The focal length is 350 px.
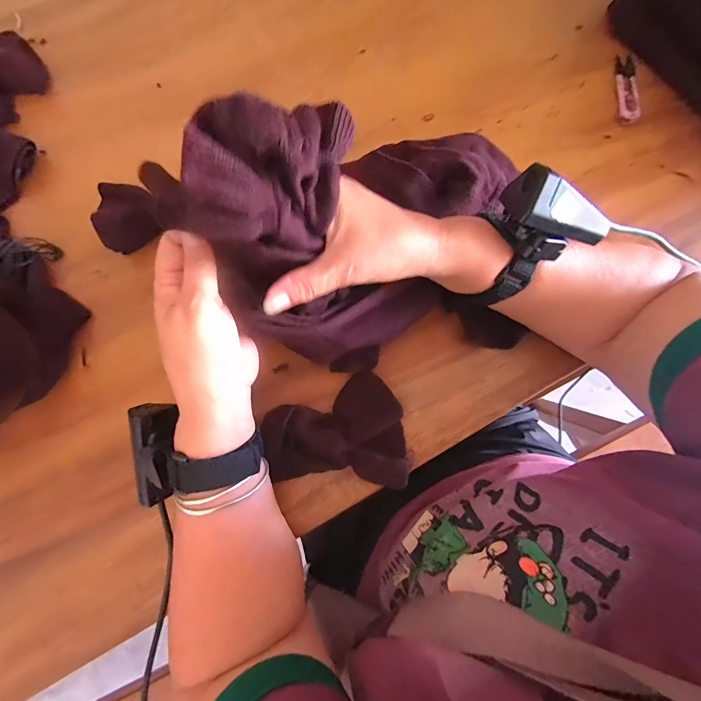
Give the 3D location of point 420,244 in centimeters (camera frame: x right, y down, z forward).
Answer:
(4.4, -6.7, 22.2)

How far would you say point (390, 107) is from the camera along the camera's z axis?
39.1 cm

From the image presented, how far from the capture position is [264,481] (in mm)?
263

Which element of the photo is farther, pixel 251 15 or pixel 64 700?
pixel 64 700

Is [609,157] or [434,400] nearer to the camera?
[434,400]

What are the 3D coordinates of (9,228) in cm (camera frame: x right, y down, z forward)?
(-34.2, -12.3, 35.4)

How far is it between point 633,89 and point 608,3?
0.12 metres

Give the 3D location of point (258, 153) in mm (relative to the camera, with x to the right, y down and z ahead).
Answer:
(-46, -99, 177)

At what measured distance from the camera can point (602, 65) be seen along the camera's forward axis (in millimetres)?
390

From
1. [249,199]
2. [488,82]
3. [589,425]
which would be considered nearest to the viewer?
[249,199]

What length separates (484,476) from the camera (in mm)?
347

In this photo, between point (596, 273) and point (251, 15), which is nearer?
point (596, 273)

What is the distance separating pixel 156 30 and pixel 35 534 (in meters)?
0.55

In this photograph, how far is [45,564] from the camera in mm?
300

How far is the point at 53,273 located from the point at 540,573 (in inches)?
19.30

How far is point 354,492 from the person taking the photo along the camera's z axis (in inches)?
12.39

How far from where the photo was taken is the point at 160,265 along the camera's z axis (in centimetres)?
22.3

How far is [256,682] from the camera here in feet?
0.72

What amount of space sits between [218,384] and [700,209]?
0.49 metres

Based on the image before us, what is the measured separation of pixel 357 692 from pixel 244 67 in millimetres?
597

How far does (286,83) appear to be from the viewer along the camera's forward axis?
15.93 inches

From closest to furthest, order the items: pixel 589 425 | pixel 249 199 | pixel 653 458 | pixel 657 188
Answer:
pixel 249 199 → pixel 653 458 → pixel 657 188 → pixel 589 425

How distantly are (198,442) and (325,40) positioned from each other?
45.1 centimetres
